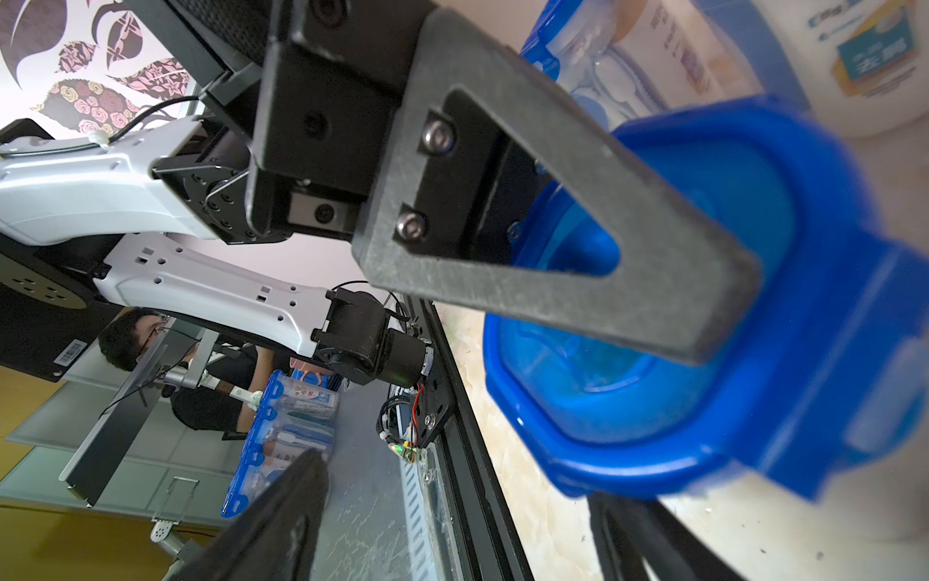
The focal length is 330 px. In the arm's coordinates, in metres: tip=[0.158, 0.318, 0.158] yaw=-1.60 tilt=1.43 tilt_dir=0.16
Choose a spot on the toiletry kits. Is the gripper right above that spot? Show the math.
Toiletry kits: pixel (658, 61)
Spot straight below the gripper: (710, 555)
Offset right in the image ≈ 0.127 m (measured parallel to the ground, though from here the point appears left of the landing spot)
Offset up in the image ≈ 0.191 m
Image right, in the arm's axes = (cos(yaw), sin(yaw)) = (cos(-1.60), sin(-1.60)) = (-0.029, -1.000)
Image up, in the arm's axes = (-sin(yaw), cos(yaw)) = (1.000, -0.029)
Move = offset right * image right + offset up * image up = 0.127 * (-0.029, -1.000) + 0.191 * (1.000, -0.029) = (0.187, -0.133) m
Goal = tip + move = (0.158, 0.318) + (0.187, -0.133) = (0.345, 0.185) m
Distance to move = sqrt(0.187^2 + (-0.133)^2) = 0.229 m
Lined up (within 0.02 m)? 0.229 >= 0.02, so no
